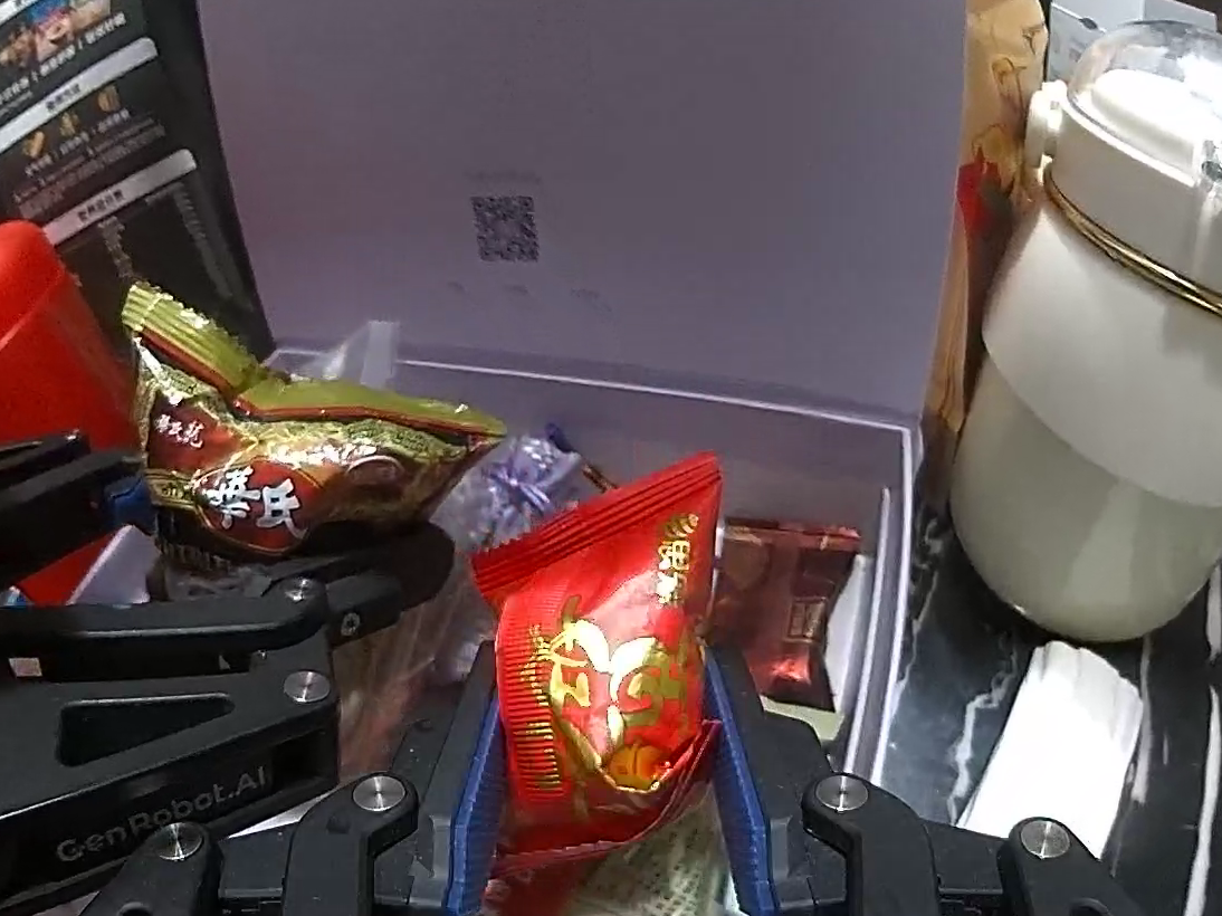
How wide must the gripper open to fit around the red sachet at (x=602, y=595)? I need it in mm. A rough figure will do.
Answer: 31
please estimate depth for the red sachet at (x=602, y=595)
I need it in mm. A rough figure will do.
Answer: 103
